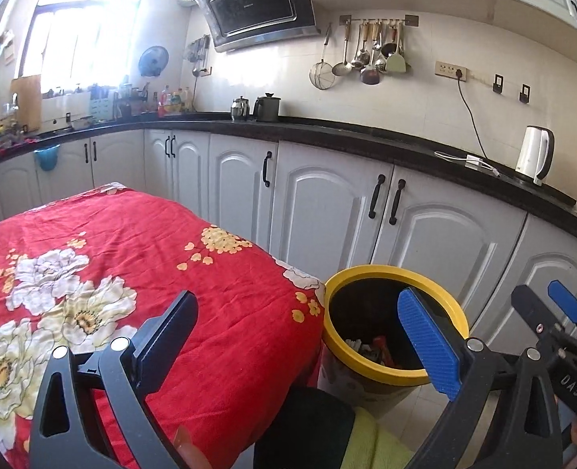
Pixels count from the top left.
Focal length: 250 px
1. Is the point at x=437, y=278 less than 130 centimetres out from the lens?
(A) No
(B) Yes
(B)
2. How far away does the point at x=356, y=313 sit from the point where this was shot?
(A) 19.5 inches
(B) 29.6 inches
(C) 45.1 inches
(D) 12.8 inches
(A)
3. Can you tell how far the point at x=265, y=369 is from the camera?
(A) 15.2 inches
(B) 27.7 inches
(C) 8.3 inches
(C)
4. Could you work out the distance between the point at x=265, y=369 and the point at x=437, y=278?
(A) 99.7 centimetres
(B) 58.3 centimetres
(B)
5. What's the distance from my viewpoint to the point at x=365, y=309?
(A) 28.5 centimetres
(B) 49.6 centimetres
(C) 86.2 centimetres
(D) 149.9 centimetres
(B)
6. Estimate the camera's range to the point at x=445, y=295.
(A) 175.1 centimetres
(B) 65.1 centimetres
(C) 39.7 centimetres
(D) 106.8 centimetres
(C)
